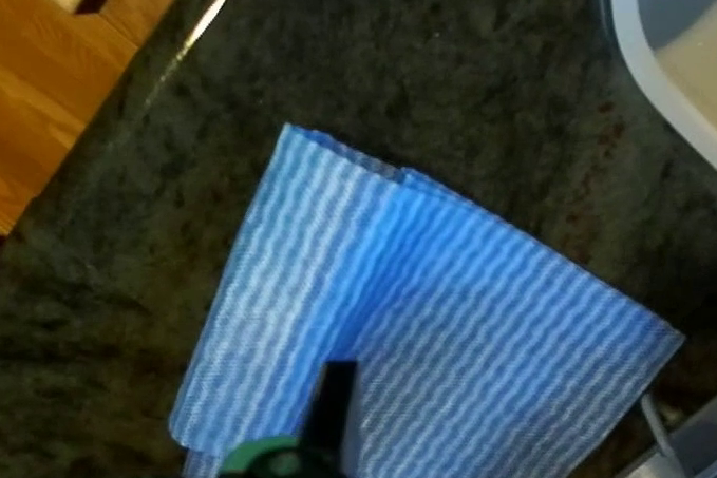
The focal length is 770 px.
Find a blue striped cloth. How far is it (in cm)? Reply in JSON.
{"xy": [383, 278], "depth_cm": 29.0}
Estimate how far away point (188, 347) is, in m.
0.333
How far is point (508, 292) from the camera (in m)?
0.308
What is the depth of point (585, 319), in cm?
31.2
